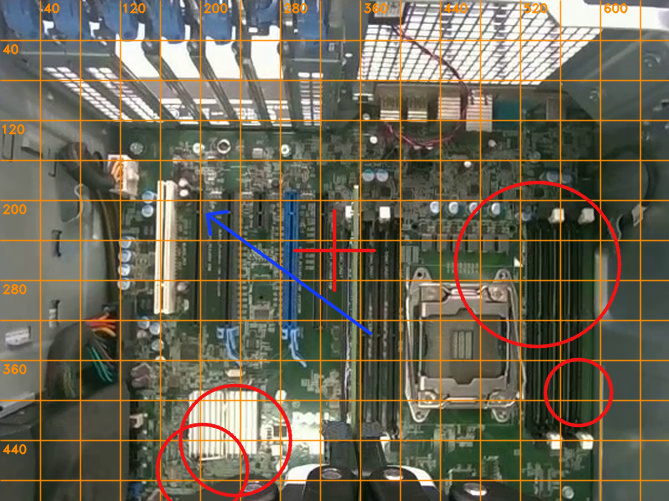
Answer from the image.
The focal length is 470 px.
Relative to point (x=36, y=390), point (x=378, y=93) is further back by 7 centimeters.
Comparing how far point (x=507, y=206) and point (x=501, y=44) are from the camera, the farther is point (x=507, y=206).
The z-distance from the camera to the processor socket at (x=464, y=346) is 32 centimeters.
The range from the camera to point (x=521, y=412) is 32 centimeters.
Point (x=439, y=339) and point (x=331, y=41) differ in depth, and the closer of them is point (x=331, y=41).
